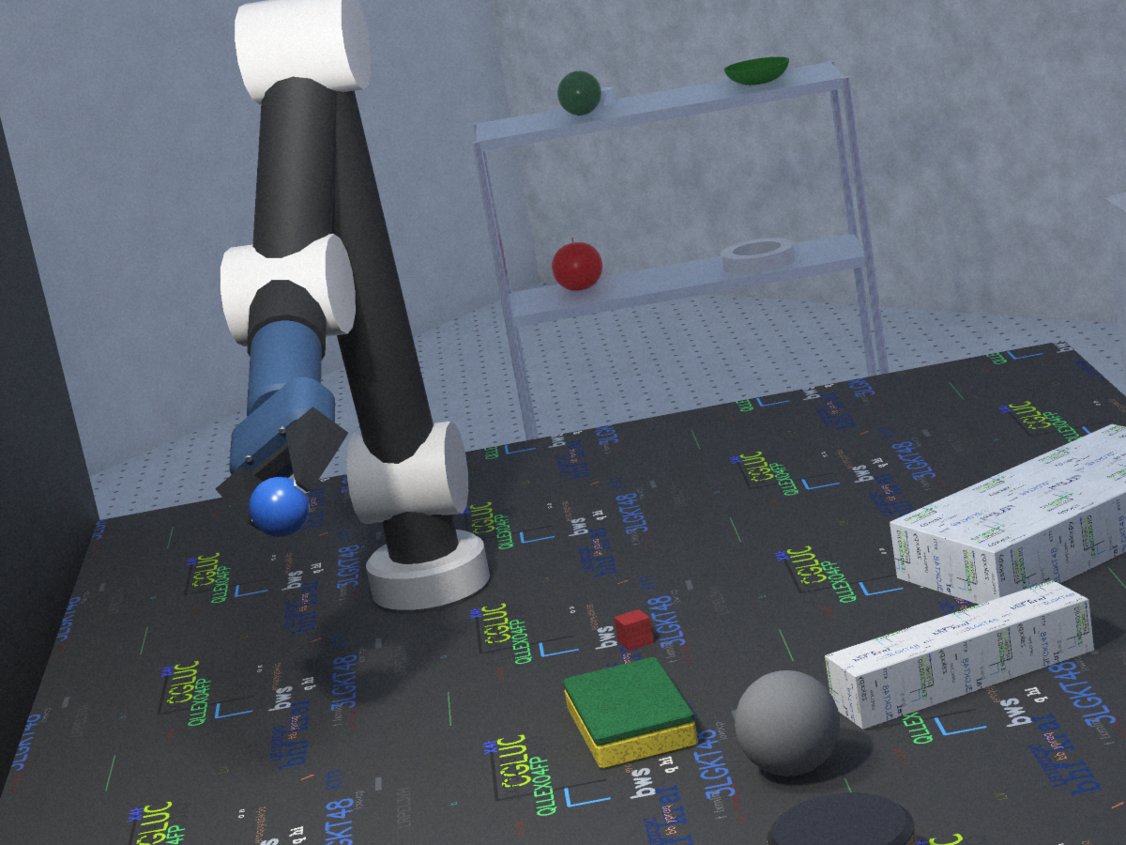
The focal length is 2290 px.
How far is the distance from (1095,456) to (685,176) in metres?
3.787

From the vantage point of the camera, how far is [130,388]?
5.082 metres

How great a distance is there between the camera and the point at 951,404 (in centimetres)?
209.7

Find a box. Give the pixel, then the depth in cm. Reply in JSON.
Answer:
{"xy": [959, 653], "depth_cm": 151.8}

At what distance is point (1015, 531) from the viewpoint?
1658 millimetres

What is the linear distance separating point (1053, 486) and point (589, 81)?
71.48 inches

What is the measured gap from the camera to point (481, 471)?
84.31 inches

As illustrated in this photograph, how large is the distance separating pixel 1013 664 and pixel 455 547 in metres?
0.507

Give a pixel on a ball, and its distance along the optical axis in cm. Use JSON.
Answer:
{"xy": [279, 507], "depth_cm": 149.5}

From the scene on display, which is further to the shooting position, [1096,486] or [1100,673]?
[1096,486]

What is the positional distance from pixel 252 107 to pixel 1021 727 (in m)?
4.021

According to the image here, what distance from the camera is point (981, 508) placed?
5.619 feet

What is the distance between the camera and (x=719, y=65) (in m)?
5.319

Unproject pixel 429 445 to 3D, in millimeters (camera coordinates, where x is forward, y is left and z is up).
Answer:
(1809, 106, -18)

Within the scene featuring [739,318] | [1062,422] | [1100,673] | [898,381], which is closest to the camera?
[1100,673]

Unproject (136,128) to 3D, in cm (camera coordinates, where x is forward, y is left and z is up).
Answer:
(502.8, 93.8, 64.7)

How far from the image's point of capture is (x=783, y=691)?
143.4cm

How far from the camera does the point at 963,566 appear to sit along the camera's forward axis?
1.663 metres

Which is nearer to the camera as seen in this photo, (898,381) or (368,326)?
(368,326)
